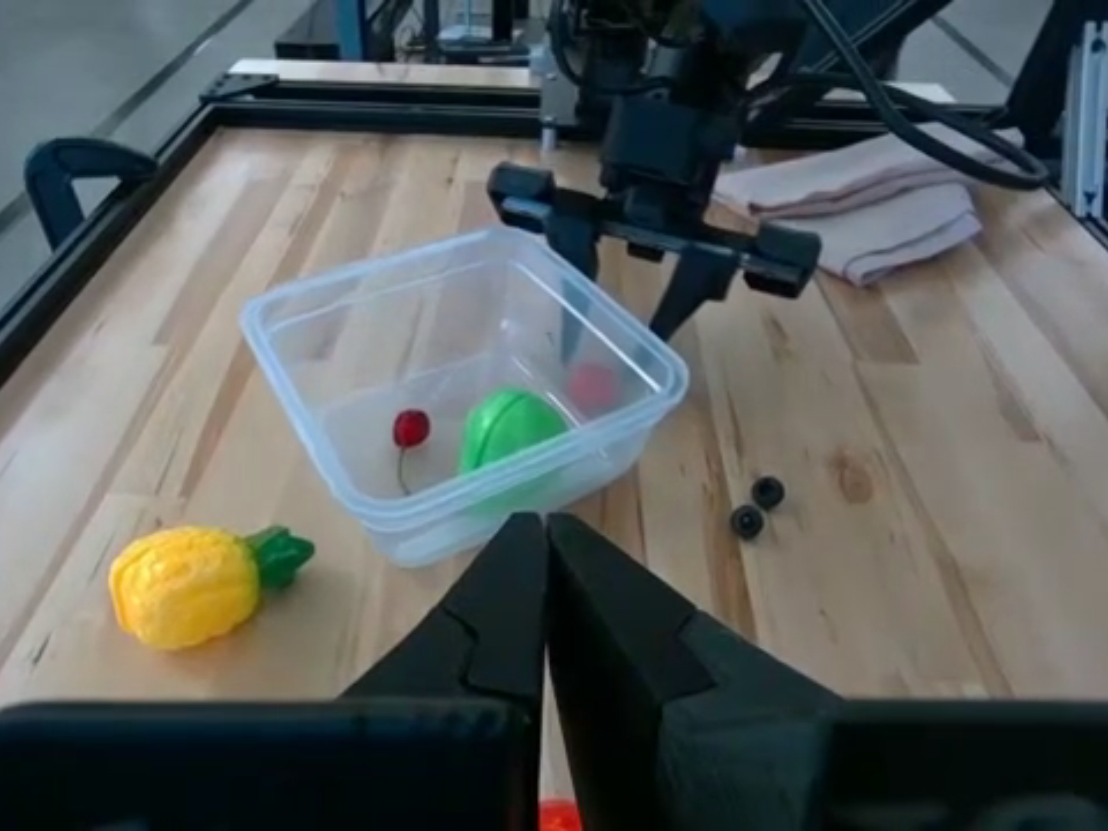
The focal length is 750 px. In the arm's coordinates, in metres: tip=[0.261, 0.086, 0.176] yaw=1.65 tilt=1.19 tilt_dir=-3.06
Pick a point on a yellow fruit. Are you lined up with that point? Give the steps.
Yellow fruit: at (192, 575)
Spot straight below the gripper: below the picture
Gap right in the picture ~ -0.126 m
Gap up in the picture ~ 0.108 m
Picture right, in the arm's axes = (cos(yaw), sin(yaw)) = (cos(1.65), sin(1.65)) = (-0.079, 0.997)
Picture up, in the arm's axes = (-sin(yaw), cos(yaw)) = (-0.997, -0.079)
Move = gap right * picture right + gap up * picture up = -0.126 * (-0.079, 0.997) + 0.108 * (-0.997, -0.079) = (-0.098, -0.134) m
Target = tip + move = (0.261, 0.086) + (-0.098, -0.134) = (0.163, -0.048) m
Distance to move = sqrt((-0.098)**2 + (-0.134)**2) = 0.166 m
Lined up (within 0.02 m)? 0.166 >= 0.02, so no
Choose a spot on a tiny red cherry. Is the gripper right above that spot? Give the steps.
Tiny red cherry: at (414, 423)
Spot straight below the gripper: below the picture
Gap right in the picture ~ -0.050 m
Gap up in the picture ~ 0.221 m
Picture right, in the arm's axes = (cos(yaw), sin(yaw)) = (cos(1.65), sin(1.65)) = (-0.079, 0.997)
Picture up, in the arm's axes = (-sin(yaw), cos(yaw)) = (-0.997, -0.079)
Move = gap right * picture right + gap up * picture up = -0.050 * (-0.079, 0.997) + 0.221 * (-0.997, -0.079) = (-0.216, -0.067) m
Target = tip + move = (0.261, 0.086) + (-0.216, -0.067) = (0.045, 0.019) m
Distance to move = sqrt((-0.216)**2 + (-0.067)**2) = 0.226 m
Lined up (within 0.02 m)? 0.226 >= 0.02, so no
